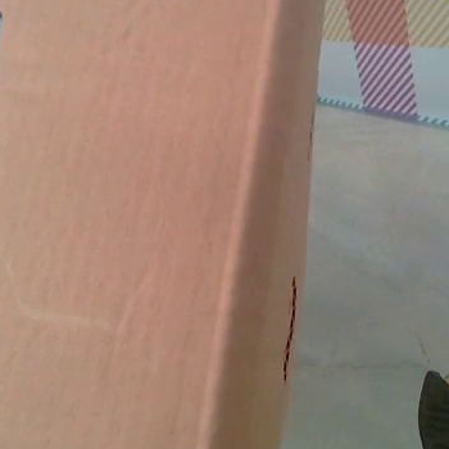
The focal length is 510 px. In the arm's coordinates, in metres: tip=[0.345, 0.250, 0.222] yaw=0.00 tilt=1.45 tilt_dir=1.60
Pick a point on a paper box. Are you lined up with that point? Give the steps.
Paper box: at (126, 228)
Where the gripper would land if lowered straight down: below the image
Error right in the image ≈ -0.002 m
Error up in the image ≈ -0.015 m (measured in the arm's xy plane; from this camera angle, the point appears above the landing spot)
Image right, in the arm's axes = (cos(yaw), sin(yaw)) = (cos(0.00), sin(0.00)) = (1.000, 0.000)
Image up, in the arm's axes = (-sin(yaw), cos(yaw)) = (0.000, 1.000)
Move = error right × image right + error up × image up = -0.002 × (1.000, 0.000) + (-0.015) × (0.000, 1.000) = (-0.002, -0.015) m
Goal = tip + move = (0.345, 0.250) + (-0.002, -0.015) = (0.343, 0.235) m
Length of the move = √((-0.002)² + (-0.015)²) = 0.015 m
Lined up (within 0.02 m)? 0.015 < 0.02, so yes
